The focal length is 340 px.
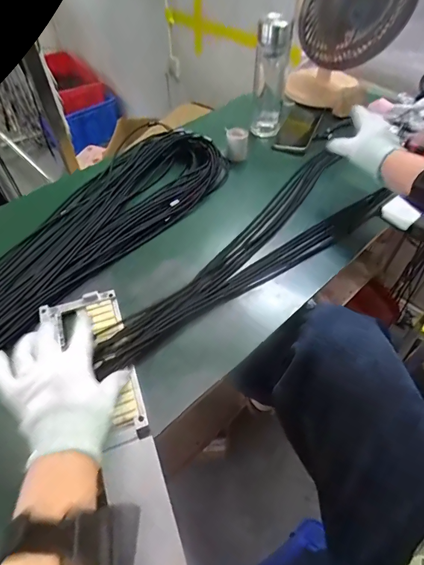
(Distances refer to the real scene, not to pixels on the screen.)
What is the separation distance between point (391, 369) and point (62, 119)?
3.824ft

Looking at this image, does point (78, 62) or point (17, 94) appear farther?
point (78, 62)

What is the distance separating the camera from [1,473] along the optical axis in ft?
1.410

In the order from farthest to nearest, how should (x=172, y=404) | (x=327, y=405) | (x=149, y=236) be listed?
(x=149, y=236), (x=327, y=405), (x=172, y=404)

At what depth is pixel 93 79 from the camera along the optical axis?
2.184 metres

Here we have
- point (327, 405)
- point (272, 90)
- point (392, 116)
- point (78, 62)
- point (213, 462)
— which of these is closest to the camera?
point (327, 405)

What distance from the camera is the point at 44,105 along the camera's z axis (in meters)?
1.057

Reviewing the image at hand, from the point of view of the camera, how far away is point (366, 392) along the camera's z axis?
1.447 ft

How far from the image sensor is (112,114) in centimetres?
221.9

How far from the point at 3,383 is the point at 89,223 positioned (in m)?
0.314

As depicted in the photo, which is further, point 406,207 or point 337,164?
point 337,164

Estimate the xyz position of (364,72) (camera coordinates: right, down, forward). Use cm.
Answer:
(41.9, -57.7, 94.4)

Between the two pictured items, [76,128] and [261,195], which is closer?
[261,195]

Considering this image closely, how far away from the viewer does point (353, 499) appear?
0.435 meters

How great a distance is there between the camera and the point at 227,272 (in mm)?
525

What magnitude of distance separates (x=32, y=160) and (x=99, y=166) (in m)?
1.259

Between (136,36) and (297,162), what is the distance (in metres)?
1.329

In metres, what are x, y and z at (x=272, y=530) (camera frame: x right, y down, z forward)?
(0.160, 0.653, 0.904)

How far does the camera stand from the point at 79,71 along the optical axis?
7.214 feet

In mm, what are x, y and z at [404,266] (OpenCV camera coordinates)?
(564, -48, 1006)

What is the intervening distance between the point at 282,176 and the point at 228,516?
875mm

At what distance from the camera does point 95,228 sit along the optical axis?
568 millimetres

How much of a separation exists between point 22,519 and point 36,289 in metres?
0.326
